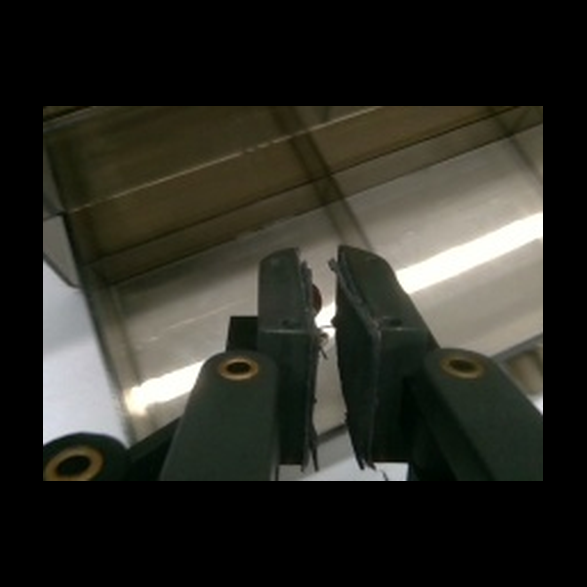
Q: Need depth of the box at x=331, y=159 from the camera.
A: 5.6 inches.
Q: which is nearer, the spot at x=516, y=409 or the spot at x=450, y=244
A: The spot at x=516, y=409.
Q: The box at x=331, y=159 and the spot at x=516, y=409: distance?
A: 3.8 inches.
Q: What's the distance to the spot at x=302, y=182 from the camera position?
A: 5.8 inches.
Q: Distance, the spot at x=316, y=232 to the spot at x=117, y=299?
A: 2.6 inches.
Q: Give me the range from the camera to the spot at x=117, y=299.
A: 5.8 inches.
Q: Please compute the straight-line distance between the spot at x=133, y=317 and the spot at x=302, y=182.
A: 2.5 inches.
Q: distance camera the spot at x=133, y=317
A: 5.8 inches.
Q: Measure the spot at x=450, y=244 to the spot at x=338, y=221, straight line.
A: 1.4 inches.
